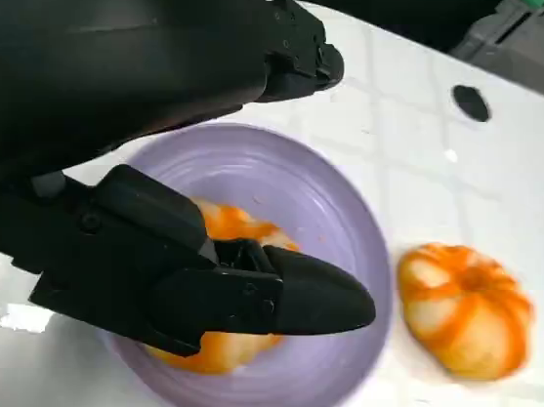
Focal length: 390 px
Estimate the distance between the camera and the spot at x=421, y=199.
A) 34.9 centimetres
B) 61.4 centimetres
A
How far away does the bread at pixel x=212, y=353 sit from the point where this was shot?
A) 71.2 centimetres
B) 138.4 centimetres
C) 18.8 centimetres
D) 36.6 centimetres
C
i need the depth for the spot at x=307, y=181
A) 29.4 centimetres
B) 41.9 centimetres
A
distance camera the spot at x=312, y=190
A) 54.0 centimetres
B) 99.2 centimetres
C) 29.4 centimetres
C
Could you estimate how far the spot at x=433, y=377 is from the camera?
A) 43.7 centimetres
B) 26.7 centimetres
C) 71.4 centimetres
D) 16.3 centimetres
B
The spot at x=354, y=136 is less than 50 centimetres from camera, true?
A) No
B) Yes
B
